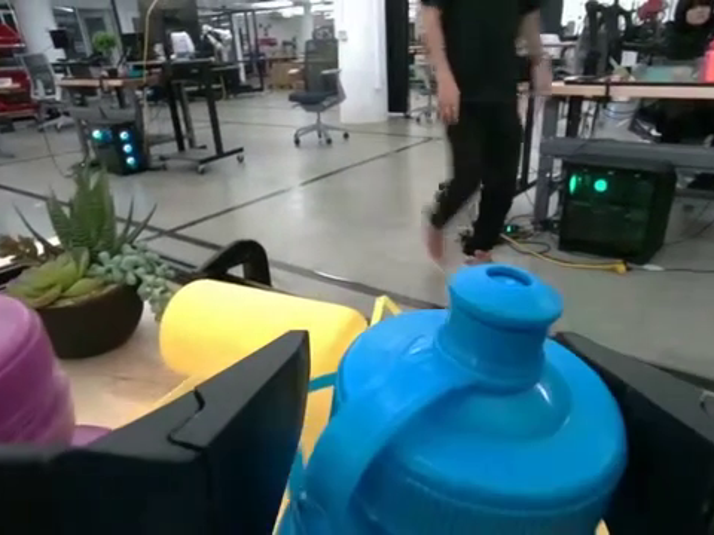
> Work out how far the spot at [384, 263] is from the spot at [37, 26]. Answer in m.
5.14 metres
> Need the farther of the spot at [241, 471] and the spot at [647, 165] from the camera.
the spot at [647, 165]
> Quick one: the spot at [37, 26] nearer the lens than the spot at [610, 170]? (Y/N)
N
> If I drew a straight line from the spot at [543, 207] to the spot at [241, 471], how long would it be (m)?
3.05 metres
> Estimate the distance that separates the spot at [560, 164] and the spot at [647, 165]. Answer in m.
0.59 metres
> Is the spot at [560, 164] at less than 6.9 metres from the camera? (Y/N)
Y
